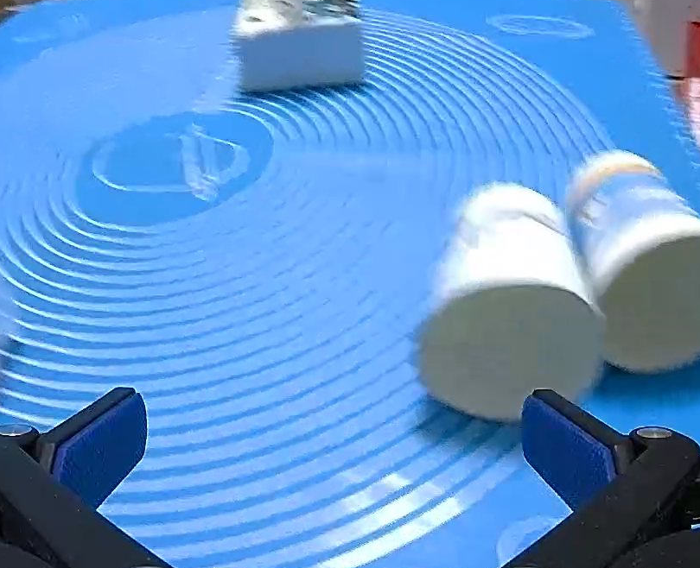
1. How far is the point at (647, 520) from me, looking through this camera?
roughly 0.070 m
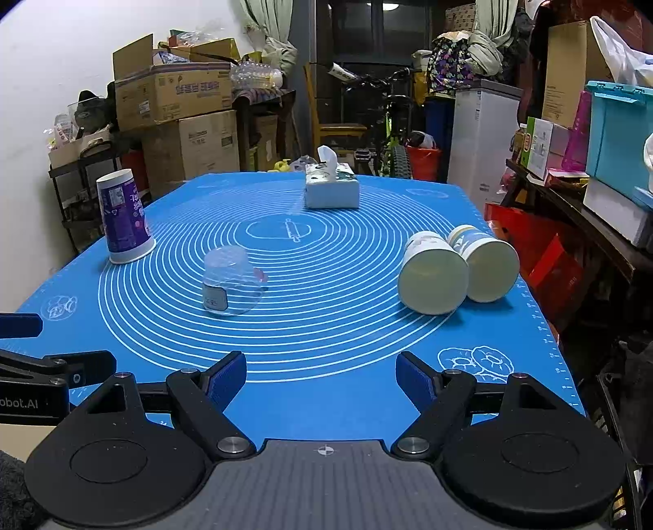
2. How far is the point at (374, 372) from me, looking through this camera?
roughly 0.223 m
